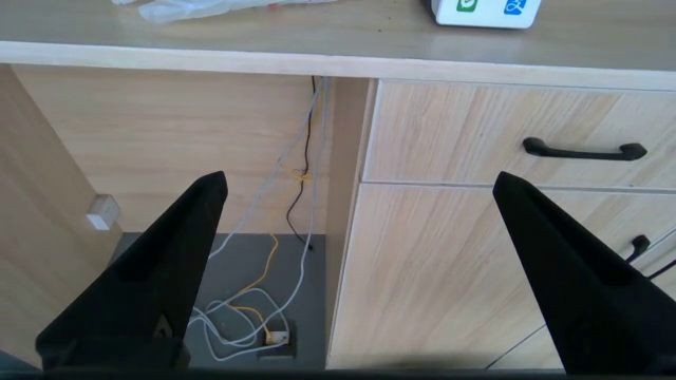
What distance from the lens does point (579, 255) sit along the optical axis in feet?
0.315

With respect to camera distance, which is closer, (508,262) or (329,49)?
(329,49)

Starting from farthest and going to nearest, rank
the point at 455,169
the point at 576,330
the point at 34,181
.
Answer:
the point at 34,181 > the point at 455,169 > the point at 576,330

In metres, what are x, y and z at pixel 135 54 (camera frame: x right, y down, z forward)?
(-0.151, -0.110, 0.263)

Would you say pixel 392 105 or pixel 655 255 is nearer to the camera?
pixel 392 105

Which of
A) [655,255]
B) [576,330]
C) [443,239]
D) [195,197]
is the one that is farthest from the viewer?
[655,255]

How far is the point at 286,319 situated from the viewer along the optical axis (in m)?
1.089

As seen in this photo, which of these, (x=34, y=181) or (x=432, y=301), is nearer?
(x=432, y=301)

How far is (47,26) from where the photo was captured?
278 mm

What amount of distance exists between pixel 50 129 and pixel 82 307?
43.11 inches

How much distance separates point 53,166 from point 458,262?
1.024 m

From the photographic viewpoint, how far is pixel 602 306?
3.08 inches

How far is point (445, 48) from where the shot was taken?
0.963ft

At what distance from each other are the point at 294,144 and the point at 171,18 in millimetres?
671

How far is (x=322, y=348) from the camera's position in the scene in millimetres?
1047

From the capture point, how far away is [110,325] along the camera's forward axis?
71 mm

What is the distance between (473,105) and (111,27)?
0.312 metres

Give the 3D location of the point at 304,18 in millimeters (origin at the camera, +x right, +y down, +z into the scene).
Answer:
(-27, -162, 311)

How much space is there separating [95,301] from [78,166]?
3.846 ft

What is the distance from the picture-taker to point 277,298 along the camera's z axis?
112.4cm

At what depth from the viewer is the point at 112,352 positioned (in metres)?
0.068

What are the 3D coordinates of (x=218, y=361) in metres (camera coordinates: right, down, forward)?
(-0.340, 0.472, 1.020)

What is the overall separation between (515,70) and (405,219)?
22.7cm
